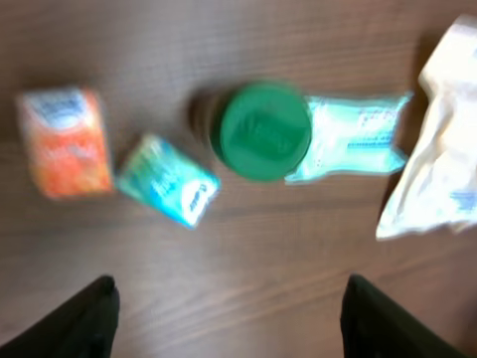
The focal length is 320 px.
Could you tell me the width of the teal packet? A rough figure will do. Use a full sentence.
The teal packet is approximately 5 cm in width.
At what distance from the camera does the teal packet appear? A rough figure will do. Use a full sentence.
The camera sees the teal packet at a depth of 26 cm.
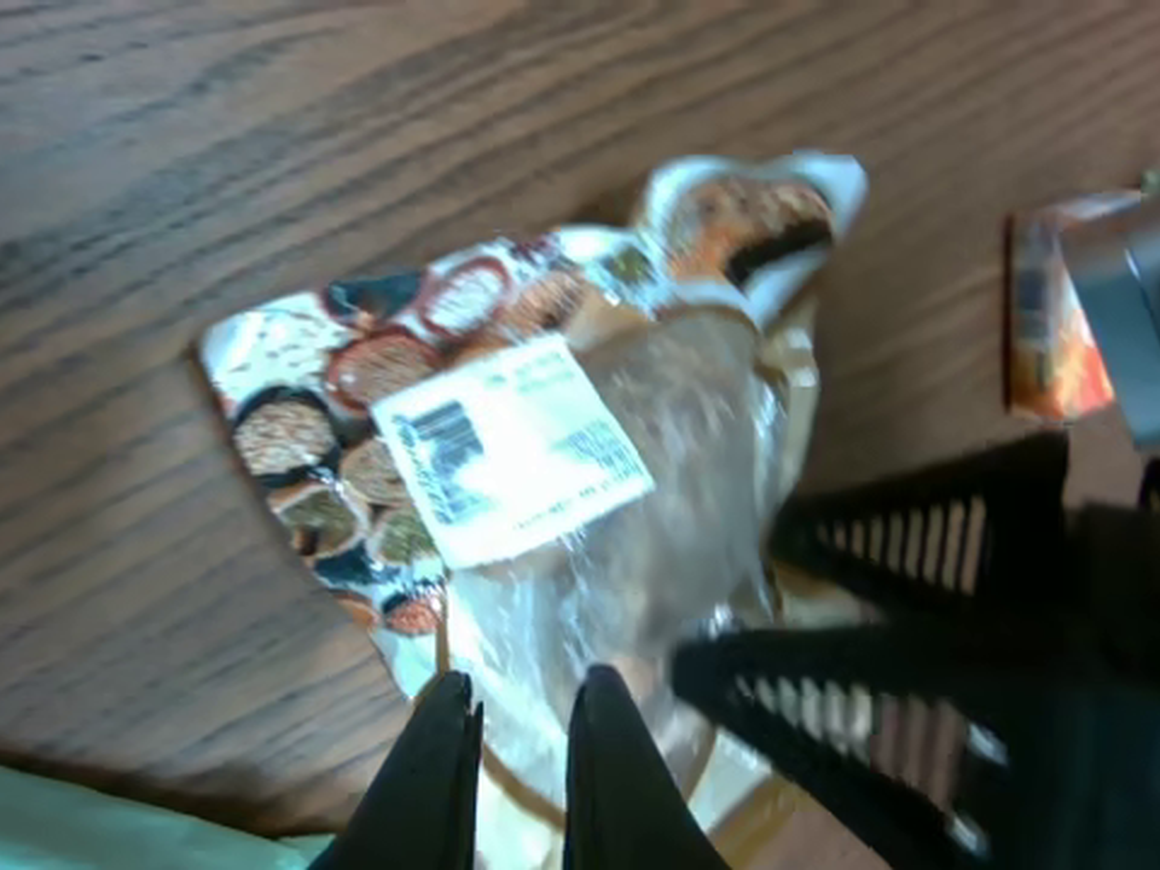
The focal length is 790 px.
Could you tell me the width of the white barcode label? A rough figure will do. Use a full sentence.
The white barcode label is approximately 5 cm in width.
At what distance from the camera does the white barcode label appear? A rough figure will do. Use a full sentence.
The camera sees the white barcode label at a depth of 17 cm.
